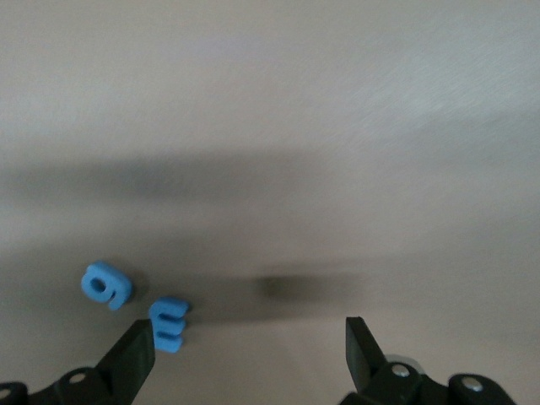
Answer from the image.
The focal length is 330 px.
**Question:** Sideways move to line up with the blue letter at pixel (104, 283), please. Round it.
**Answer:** Something like 4 in to the left.

